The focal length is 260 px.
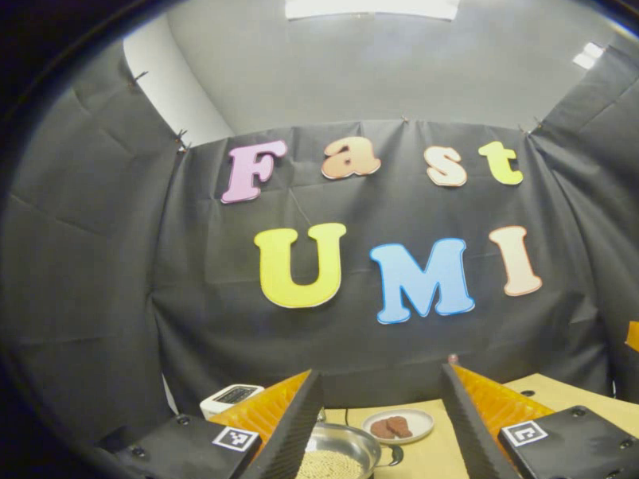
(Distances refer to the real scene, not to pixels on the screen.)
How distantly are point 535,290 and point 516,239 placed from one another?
273 mm

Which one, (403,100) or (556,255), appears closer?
(556,255)

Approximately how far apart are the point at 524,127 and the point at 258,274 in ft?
9.398

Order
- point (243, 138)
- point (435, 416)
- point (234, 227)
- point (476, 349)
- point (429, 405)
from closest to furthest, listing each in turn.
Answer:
point (435, 416), point (429, 405), point (476, 349), point (234, 227), point (243, 138)

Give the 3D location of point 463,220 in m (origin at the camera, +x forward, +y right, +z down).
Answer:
(0.968, 0.614, -0.108)

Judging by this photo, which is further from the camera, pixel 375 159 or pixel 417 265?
pixel 375 159

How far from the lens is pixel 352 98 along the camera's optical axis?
2.306 meters

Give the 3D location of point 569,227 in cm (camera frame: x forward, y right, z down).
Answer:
(68.9, 104.1, -9.1)

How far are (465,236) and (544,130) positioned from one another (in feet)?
3.366

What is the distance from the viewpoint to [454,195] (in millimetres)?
1019

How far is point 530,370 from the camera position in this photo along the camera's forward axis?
65.2 centimetres

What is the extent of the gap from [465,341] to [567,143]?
130.3 centimetres

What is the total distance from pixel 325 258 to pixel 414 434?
0.768 meters

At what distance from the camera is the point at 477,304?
2.717 ft

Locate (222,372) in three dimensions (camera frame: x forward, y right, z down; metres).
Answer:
(0.885, -0.446, 0.610)

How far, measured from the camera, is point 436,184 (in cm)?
104.7

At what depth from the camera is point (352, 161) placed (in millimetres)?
1160

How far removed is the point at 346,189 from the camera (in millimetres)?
1098

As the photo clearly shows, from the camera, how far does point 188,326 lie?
958 millimetres

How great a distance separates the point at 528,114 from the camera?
5.946ft

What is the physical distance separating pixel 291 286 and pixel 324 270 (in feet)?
0.473

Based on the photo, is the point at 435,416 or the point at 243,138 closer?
the point at 435,416

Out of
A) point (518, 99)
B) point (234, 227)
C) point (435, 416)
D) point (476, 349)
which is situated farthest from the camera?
point (518, 99)
